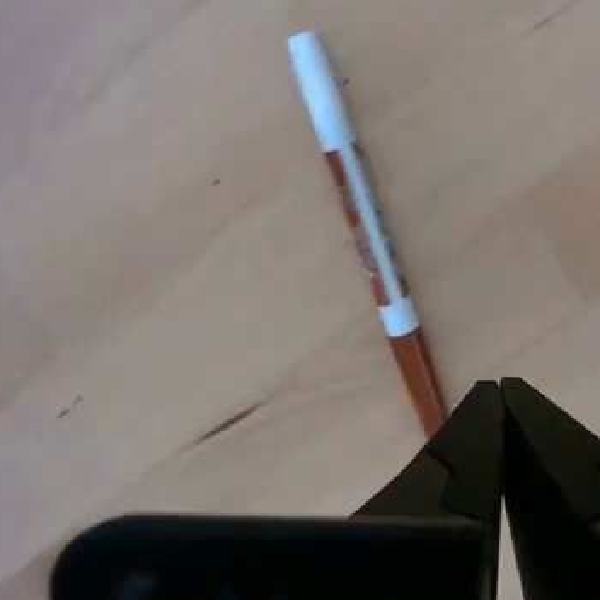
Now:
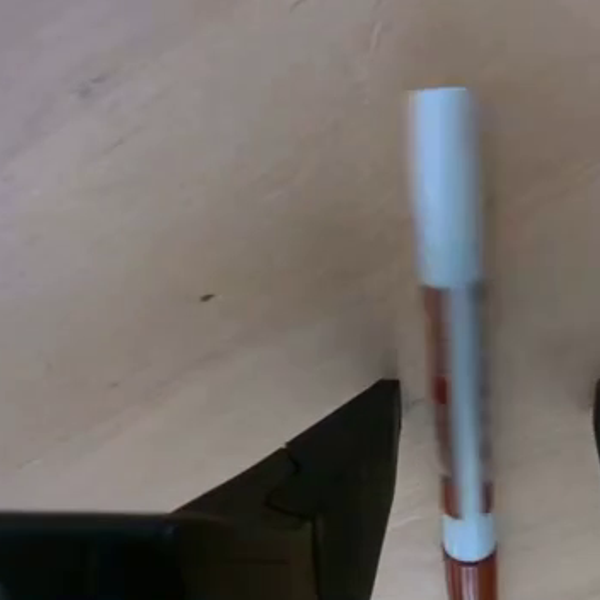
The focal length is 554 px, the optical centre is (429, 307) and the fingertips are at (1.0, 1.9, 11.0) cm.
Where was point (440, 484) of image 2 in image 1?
[371, 285]
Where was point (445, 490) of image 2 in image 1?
[375, 287]
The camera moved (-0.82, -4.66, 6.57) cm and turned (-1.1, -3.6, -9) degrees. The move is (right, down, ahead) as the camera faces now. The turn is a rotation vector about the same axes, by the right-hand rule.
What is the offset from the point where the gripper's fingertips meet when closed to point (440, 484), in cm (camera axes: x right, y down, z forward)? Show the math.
Match in image 1: (371, 285)
Lens distortion: small
Corrected for the turn = (371, 285) rotated by (1.1, 3.6, 9) degrees = (411, 268)
Disparity in y = 268 - 484 = -216 px
Pixels from centre = 268 - 307 = -39 px
Depth = (focal length * move down - pixels from centre * move ahead) / disparity = (554 * (-4.66) - (-39) * 6.57) / (-216) = (-2581.64 - (-256.23)) / (-216) = -2325.41 / (-216) = 10.8 cm
Right of the camera = (x - centre x) * depth / focal length = (440 - 429) * 10.8 / 554 = 0.2 cm
Down from the camera = (y - centre y) * depth / focal length = (484 - 307) * 10.8 / 554 = 3.5 cm
From the fingertips = (right, down, depth) - fingertips = (0.2, 3.5, 10.8) - (1.0, 1.9, 11.0) = (-0.8, 1.6, -0.2) cm
If I closed now, would that point be between the fingertips? maybe
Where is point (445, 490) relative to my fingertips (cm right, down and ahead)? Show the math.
Match in image 1: (375, 287)
Lens distortion: small
Corrected for the turn = (375, 287) rotated by (1.1, 3.6, 9) degrees = (414, 271)
Disparity in y = 271 - 490 = -219 px
Pixels from centre = 271 - 307 = -36 px
Depth = (focal length * move down - pixels from centre * move ahead) / disparity = (554 * (-4.66) - (-36) * 6.57) / (-219) = (-2581.64 - (-236.52)) / (-219) = -2345.12 / (-219) = 10.7 cm
Right of the camera = (x - centre x) * depth / focal length = (445 - 429) * 10.7 / 554 = 0.3 cm
Down from the camera = (y - centre y) * depth / focal length = (490 - 307) * 10.7 / 554 = 3.5 cm
From the fingertips = (right, down, depth) - fingertips = (0.3, 3.5, 10.7) - (1.0, 1.9, 11.0) = (-0.7, 1.6, -0.3) cm
If I closed now, would that point be between the fingertips? maybe
